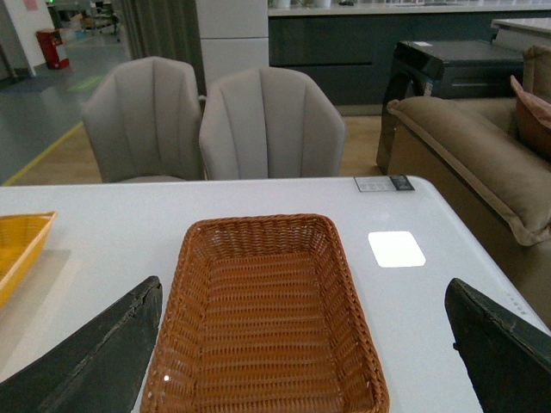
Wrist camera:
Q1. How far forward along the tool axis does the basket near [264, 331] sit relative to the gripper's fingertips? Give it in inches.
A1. 9.6 in

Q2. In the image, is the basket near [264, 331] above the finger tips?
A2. No

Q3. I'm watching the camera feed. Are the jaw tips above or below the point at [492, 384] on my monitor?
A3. Above

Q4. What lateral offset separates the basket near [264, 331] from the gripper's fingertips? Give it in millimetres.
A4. Left 24 mm

